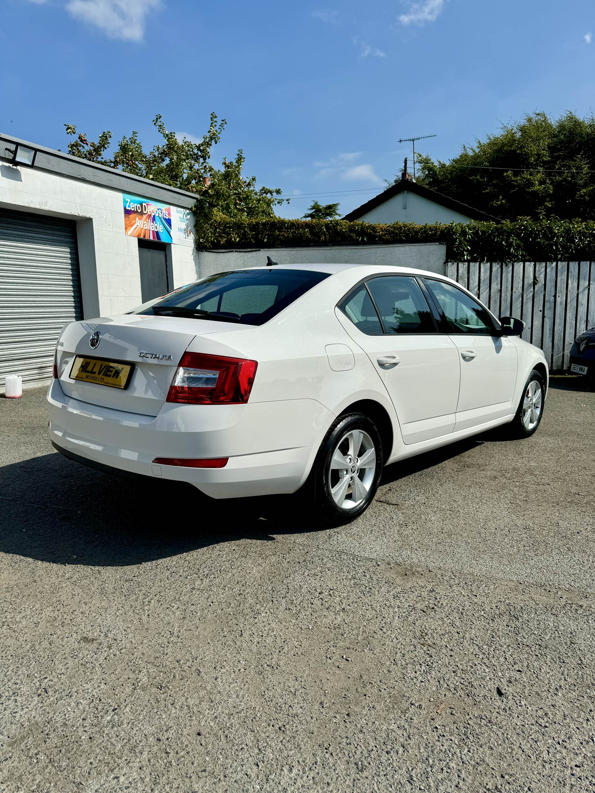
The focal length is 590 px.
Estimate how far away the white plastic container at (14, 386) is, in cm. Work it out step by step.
Endpoints: (13, 374), (13, 398)
Real size ≈ 32.6 cm
Size in the image = 398 - 374 = 24 px
Distance = focal length × real size / size in the image = 590 × 32.6 / 24 = 801.4 cm
